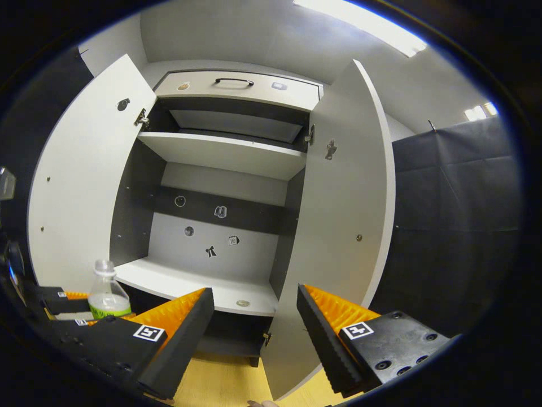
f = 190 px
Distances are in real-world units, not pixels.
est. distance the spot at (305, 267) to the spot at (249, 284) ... 35 cm
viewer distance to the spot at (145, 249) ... 54 cm
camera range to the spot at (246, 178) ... 65 cm
